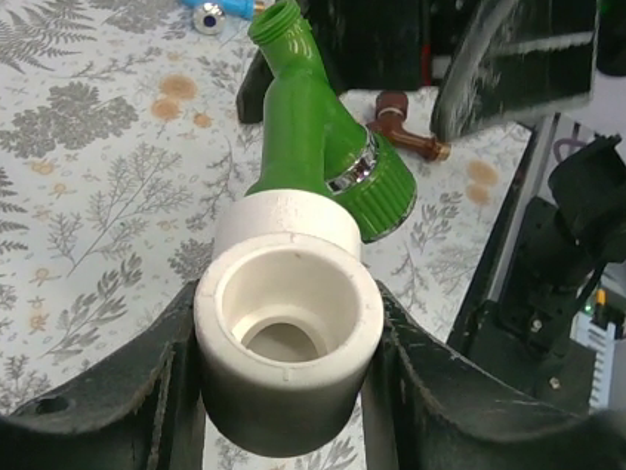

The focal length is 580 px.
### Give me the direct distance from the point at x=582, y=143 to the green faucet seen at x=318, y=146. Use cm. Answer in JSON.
{"value_cm": 71.1}

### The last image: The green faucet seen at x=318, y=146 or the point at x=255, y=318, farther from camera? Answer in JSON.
{"value": "green faucet seen at x=318, y=146"}

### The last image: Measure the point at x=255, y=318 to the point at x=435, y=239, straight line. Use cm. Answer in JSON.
{"value_cm": 48.7}

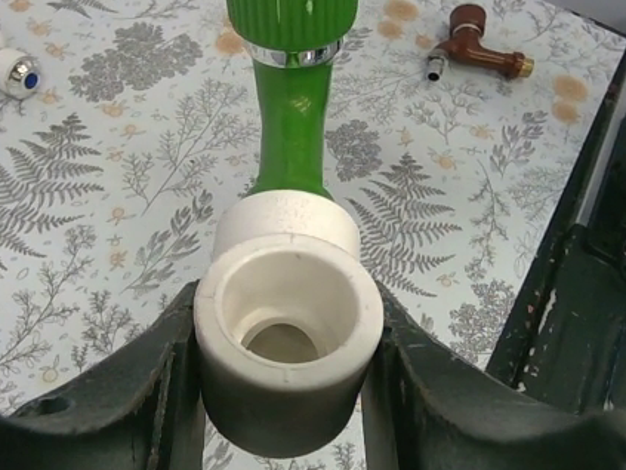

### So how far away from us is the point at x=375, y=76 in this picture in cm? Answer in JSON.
{"value_cm": 58.4}

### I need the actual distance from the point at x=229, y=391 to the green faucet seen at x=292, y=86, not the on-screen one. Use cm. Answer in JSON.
{"value_cm": 9.5}

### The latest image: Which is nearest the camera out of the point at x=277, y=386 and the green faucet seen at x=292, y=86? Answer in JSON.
{"value": "point at x=277, y=386"}

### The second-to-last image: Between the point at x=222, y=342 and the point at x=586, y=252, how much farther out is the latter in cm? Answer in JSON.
{"value_cm": 42.2}

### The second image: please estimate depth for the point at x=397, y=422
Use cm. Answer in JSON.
{"value_cm": 8.7}

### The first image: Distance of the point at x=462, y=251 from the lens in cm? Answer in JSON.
{"value_cm": 58.6}

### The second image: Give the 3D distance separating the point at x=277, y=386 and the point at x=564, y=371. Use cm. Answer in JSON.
{"value_cm": 40.3}

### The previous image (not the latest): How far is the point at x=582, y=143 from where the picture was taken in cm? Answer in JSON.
{"value_cm": 77.5}

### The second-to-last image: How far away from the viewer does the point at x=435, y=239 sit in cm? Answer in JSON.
{"value_cm": 58.6}

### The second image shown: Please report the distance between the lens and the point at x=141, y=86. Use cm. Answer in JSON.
{"value_cm": 53.0}

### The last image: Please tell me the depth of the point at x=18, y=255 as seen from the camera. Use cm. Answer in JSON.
{"value_cm": 42.3}

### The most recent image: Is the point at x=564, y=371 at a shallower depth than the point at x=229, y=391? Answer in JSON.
{"value": false}

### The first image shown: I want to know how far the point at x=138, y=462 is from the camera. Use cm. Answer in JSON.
{"value_cm": 6.7}

